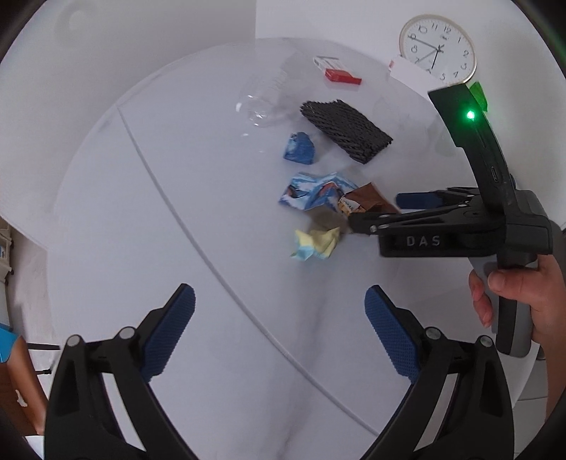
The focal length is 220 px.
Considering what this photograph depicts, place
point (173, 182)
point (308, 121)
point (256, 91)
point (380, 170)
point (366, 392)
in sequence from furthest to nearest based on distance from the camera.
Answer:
point (256, 91) → point (308, 121) → point (380, 170) → point (173, 182) → point (366, 392)

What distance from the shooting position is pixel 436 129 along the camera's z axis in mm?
375

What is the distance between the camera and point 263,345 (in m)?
0.18

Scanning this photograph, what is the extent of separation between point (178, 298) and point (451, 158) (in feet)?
1.67

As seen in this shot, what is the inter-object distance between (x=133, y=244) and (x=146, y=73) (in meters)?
0.82

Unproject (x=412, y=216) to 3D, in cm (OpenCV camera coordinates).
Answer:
(10.1, -1.1, 14.2)

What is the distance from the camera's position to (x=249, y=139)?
29.1 cm

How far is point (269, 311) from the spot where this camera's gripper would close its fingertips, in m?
0.07

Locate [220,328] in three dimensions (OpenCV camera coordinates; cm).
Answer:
(-5.3, 9.0, 18.1)

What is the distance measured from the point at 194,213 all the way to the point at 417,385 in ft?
0.79

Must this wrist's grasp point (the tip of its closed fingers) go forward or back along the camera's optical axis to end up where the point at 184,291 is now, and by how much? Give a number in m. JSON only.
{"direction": "back", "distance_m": 0.031}

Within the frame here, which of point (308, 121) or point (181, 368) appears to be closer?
point (181, 368)

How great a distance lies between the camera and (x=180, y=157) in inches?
10.64

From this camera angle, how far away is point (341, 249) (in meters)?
0.22

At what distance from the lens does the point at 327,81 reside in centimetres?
40.6

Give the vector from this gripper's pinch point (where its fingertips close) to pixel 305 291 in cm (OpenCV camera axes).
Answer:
(2.6, 2.4, 7.2)

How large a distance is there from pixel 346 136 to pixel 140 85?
0.53m

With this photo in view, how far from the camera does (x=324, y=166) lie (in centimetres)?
27.5

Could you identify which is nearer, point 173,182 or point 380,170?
point 173,182

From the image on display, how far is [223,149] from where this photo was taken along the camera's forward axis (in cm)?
27.9

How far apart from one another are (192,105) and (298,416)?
475 millimetres

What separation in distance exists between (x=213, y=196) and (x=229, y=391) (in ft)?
0.68

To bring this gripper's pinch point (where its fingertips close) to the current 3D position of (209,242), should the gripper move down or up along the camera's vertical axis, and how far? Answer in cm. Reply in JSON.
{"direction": "up", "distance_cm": 2.2}

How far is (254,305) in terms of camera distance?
19.4cm

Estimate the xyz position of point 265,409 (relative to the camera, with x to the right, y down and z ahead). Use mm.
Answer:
(-12, 163, 148)

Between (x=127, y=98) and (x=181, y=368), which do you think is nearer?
(x=181, y=368)

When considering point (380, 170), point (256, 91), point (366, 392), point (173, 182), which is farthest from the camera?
point (256, 91)
